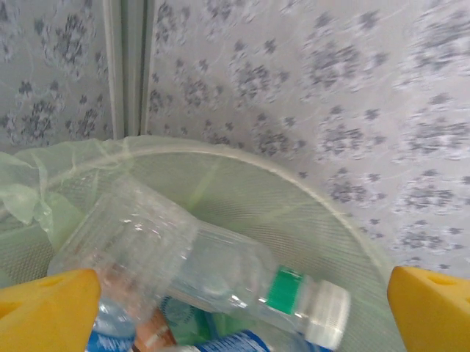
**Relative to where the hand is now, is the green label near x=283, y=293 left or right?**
That's right.

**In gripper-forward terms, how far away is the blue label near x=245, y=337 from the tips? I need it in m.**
About 0.054m, forward only.

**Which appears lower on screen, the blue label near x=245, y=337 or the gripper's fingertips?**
In the image, the blue label near x=245, y=337 appears lower than the gripper's fingertips.

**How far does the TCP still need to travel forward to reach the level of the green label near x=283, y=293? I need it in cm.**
About 6.6cm along the axis.

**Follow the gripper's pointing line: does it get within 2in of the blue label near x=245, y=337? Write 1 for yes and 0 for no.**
0

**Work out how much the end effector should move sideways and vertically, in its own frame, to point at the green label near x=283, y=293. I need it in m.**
It's 0.027m right and 0.077m down in the gripper's frame.

